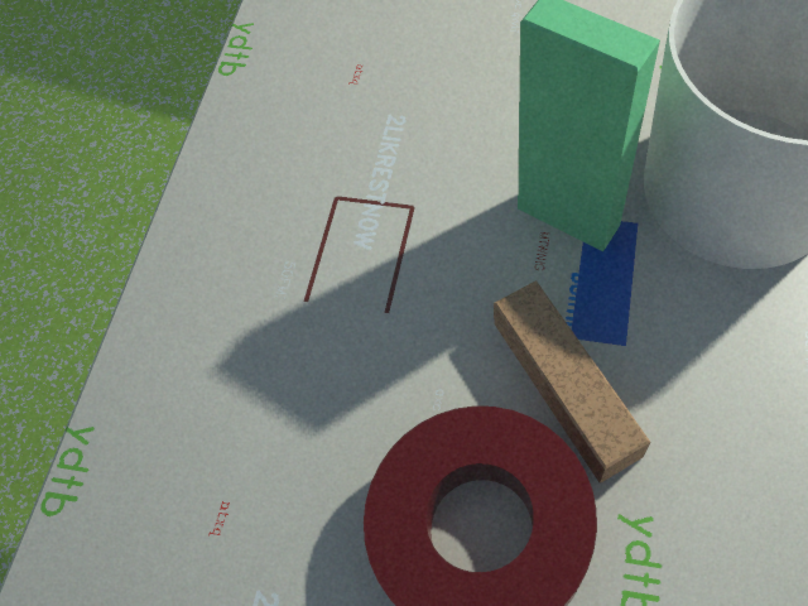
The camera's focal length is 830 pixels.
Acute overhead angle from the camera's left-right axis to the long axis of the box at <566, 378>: 62 degrees
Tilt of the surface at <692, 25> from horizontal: 88 degrees
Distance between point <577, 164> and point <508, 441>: 9 cm
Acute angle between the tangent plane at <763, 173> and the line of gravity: 2 degrees
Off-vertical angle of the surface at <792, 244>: 3 degrees
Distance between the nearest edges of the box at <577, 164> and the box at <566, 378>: 3 cm
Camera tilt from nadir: 28 degrees
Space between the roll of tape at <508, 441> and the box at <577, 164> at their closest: 8 cm
